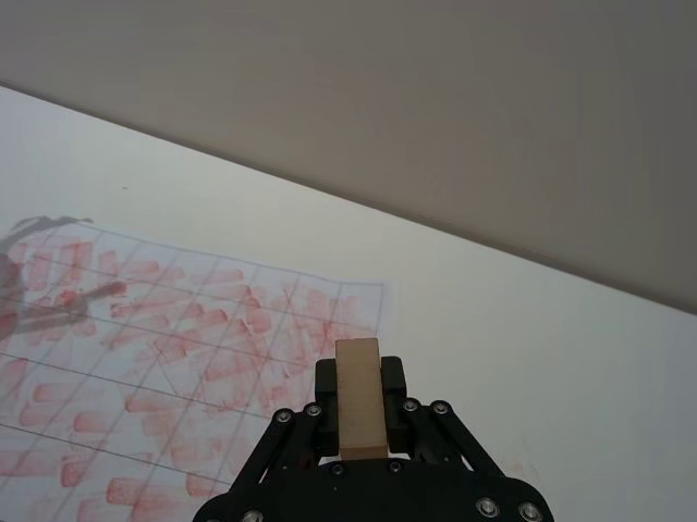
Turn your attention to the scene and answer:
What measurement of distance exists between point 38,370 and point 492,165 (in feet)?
1.096

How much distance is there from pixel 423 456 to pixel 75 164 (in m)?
0.403

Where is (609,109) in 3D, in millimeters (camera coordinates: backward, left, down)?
(-265, -162, -95)

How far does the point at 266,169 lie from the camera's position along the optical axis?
429 mm

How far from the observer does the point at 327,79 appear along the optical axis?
1.117ft

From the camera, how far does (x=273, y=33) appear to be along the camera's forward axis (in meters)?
0.336

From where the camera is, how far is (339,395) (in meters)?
0.153

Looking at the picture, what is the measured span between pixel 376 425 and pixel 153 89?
0.411 m

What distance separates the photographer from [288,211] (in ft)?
1.218

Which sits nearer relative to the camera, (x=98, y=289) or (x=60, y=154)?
(x=98, y=289)

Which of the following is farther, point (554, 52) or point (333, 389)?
point (554, 52)

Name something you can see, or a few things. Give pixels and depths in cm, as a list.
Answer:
- stamp (361, 399): 15.1 cm

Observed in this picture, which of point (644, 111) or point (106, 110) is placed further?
point (106, 110)

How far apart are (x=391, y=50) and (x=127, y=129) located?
11.19 inches

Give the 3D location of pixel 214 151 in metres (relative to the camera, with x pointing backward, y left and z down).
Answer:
(-0.440, 0.139, -0.113)

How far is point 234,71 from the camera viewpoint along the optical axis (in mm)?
373

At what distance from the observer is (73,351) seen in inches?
10.57

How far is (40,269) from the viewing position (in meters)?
0.309
